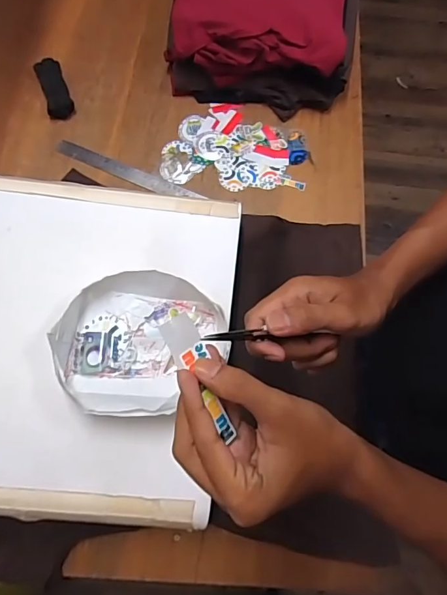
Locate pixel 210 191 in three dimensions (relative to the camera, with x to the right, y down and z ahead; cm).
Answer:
(-2.3, -19.9, 78.6)

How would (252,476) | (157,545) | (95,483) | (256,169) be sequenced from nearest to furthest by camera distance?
(252,476) < (95,483) < (157,545) < (256,169)

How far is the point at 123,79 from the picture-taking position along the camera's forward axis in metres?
0.84

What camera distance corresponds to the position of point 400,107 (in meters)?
1.74

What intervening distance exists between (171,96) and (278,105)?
21.8 cm

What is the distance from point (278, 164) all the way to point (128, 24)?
1.449ft

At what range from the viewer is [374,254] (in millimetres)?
1531

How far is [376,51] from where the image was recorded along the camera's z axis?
1765mm

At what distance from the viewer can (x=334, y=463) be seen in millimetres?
299

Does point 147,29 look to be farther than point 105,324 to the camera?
Yes

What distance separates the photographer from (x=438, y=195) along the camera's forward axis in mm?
1647

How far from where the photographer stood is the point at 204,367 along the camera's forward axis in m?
0.30

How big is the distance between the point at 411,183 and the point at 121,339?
58.77 inches

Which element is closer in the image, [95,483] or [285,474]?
[285,474]

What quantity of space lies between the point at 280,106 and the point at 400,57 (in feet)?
4.61

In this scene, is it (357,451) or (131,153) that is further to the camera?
(131,153)

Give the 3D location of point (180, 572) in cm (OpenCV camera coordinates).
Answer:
(-5.5, 36.5, 65.2)

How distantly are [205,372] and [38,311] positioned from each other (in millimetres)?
349

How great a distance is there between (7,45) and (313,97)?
0.60 metres

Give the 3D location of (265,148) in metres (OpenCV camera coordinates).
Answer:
(0.081, -0.288, 0.800)

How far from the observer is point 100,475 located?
529 mm

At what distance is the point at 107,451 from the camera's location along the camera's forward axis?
0.53 metres

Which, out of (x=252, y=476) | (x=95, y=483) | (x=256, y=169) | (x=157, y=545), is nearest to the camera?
(x=252, y=476)
